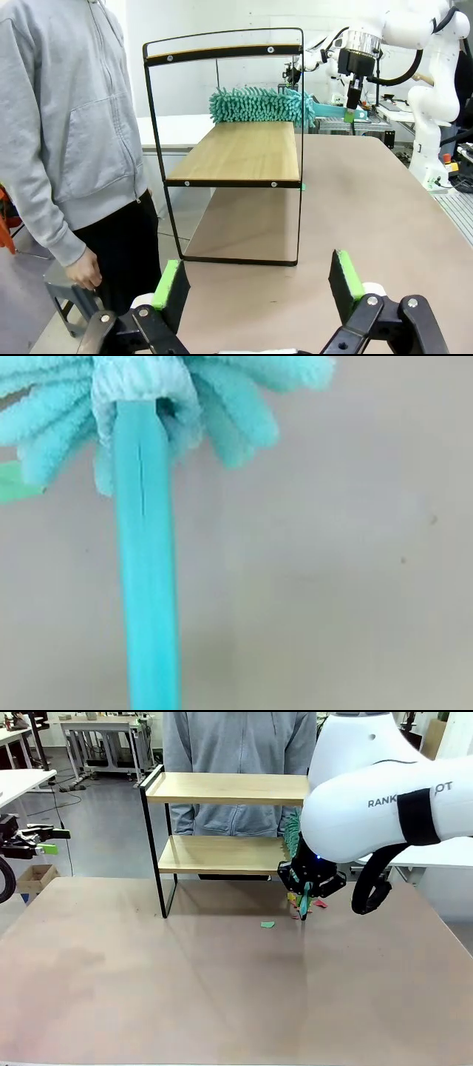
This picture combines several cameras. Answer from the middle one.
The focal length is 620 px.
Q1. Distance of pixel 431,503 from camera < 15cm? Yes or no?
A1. no

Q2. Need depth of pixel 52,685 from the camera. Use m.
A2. 0.315m

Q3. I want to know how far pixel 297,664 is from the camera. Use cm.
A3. 31.3cm

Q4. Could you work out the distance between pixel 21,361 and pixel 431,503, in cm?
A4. 23.8cm

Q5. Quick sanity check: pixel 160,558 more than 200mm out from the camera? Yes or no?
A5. no

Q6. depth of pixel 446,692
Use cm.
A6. 31.2cm

